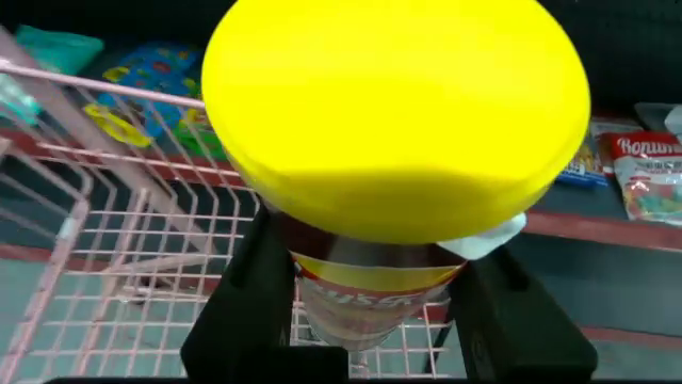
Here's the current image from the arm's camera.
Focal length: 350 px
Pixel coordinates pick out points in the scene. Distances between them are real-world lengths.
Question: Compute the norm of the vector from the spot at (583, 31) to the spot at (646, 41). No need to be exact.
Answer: 5 inches

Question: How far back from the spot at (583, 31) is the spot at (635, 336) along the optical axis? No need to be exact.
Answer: 12 inches

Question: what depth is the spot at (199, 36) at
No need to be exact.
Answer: 26 inches

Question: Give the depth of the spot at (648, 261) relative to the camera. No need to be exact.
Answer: 39 inches

